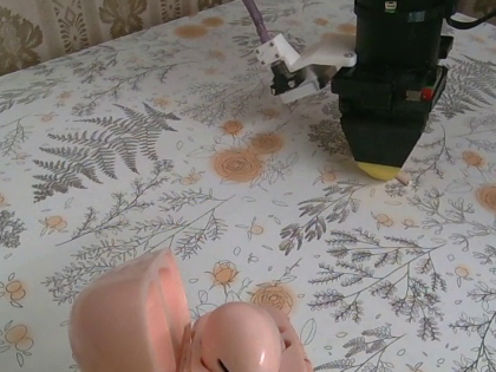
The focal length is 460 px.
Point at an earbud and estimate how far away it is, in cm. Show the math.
Location: (240, 339)
Edge pixels: (202, 333), (280, 355)
Size in pixels = sqrt((280 - 202)**2 + (355 - 333)**2) = 81 px
Physical size ~ 1.3 cm
Distance from the camera = focal length * physical size / size in pixels = 460 * 1.3 / 81 = 7.4 cm
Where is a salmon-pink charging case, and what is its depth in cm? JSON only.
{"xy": [136, 339], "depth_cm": 6.3}
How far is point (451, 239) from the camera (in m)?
0.345
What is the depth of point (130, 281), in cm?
6.9
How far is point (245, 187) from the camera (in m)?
0.375
